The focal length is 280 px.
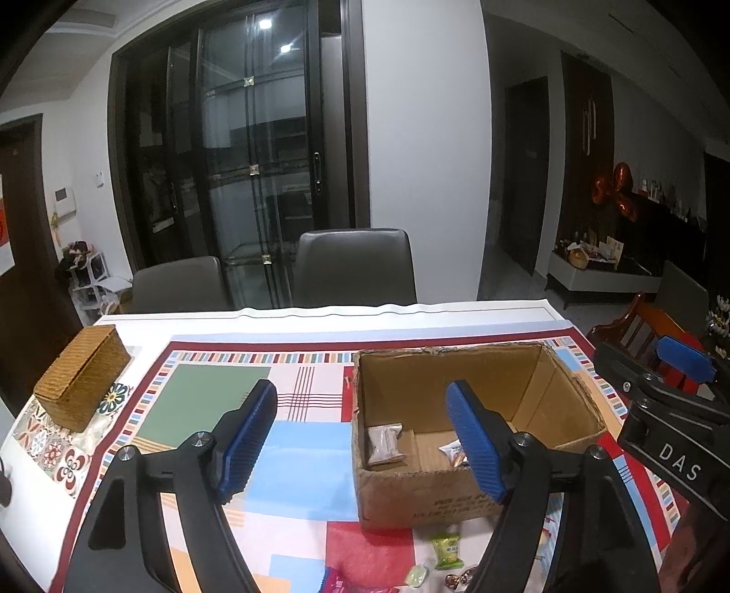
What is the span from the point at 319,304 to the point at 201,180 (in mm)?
1067

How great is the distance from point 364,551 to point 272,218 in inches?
58.09

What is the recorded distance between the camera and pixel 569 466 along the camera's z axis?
0.06m

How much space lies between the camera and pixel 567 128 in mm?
1501

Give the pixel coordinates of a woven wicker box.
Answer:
[83, 377]

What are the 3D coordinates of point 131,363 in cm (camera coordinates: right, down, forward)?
(-54.4, 12.6, 48.8)

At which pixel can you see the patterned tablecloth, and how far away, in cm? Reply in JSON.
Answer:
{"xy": [206, 396], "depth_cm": 42.3}

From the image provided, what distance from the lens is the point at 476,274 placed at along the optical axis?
142.1 centimetres

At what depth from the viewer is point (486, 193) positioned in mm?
1195

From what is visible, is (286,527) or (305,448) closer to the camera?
(286,527)

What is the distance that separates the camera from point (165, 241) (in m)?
1.67

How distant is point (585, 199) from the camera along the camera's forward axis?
175.8 cm

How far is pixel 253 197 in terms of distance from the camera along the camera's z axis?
1.33m

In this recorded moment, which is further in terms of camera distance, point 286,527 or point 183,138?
point 183,138

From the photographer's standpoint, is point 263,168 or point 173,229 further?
point 173,229

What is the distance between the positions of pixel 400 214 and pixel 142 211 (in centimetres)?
168.8

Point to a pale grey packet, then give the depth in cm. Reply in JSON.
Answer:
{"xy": [384, 445], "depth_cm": 30.8}

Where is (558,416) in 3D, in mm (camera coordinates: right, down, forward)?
(225, 121, 246)

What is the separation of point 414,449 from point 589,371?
0.41 m

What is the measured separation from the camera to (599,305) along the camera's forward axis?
1954 millimetres
